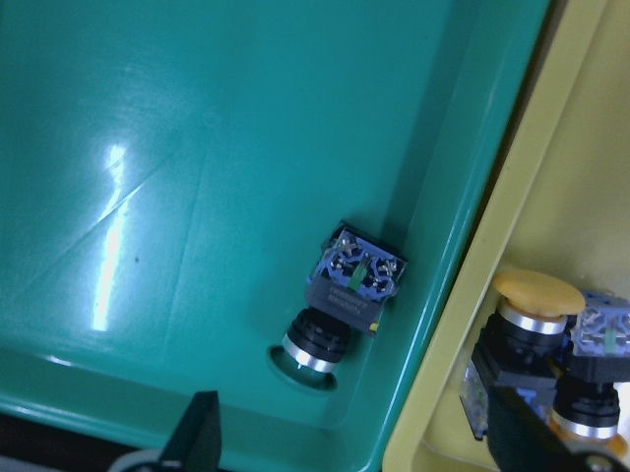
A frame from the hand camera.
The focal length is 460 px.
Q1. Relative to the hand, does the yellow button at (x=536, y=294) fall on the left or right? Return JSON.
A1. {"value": "right"}

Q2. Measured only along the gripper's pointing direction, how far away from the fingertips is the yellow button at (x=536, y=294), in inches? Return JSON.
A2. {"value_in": 1.6}

